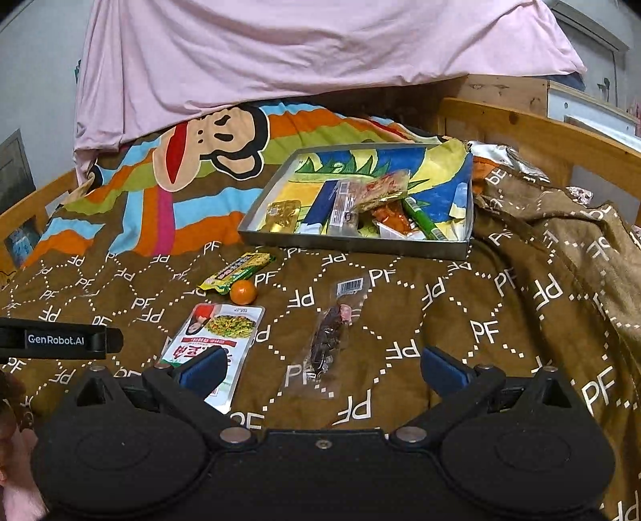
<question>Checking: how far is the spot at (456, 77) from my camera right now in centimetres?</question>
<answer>55.3 cm</answer>
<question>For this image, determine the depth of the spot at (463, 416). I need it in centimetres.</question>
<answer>6.2 cm</answer>
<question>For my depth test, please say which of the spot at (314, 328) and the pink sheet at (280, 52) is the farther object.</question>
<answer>the pink sheet at (280, 52)</answer>
